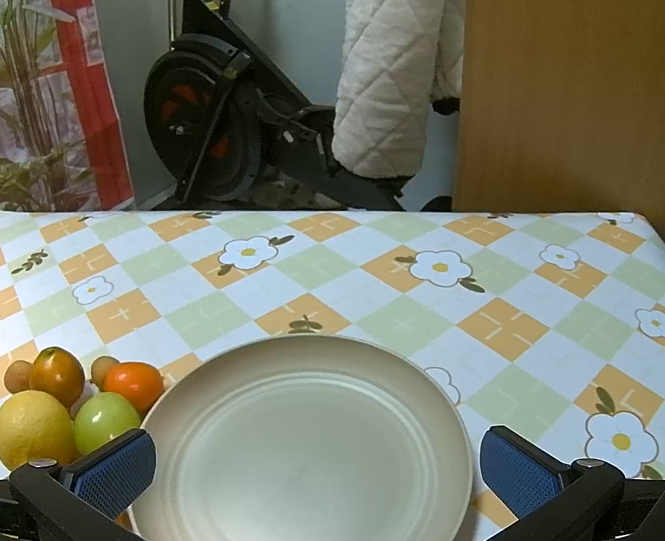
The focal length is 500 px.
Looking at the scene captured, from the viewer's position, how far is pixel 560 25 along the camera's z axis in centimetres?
47.4

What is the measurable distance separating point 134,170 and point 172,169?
17.6 centimetres

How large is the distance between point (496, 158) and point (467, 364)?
0.364 m

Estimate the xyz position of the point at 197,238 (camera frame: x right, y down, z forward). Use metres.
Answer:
(-0.138, -0.033, 0.501)

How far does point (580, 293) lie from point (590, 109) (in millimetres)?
247

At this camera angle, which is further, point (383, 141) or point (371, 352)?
point (383, 141)

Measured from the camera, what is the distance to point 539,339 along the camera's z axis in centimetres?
36.1

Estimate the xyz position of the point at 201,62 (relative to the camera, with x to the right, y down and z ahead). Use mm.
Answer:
(-328, -535, 1178)

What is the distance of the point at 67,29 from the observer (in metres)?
0.918

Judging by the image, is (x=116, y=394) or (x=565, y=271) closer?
(x=116, y=394)

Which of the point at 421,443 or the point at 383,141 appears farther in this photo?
the point at 383,141

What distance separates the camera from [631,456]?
0.268m

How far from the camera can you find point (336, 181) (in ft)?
3.829

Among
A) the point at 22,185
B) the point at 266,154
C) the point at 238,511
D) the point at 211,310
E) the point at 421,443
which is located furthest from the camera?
the point at 266,154

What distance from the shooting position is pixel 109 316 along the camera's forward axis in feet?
1.328

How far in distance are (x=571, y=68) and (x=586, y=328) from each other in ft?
1.028

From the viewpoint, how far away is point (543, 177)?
0.592 m

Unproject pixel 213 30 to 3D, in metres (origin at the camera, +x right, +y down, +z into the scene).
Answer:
(-0.295, -0.613, 1.147)

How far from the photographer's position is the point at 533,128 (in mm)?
566

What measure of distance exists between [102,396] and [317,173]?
97.3 cm

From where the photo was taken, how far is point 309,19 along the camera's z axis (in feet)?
4.251

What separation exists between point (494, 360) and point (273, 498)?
184mm

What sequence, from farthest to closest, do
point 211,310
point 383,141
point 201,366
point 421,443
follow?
point 383,141, point 211,310, point 201,366, point 421,443
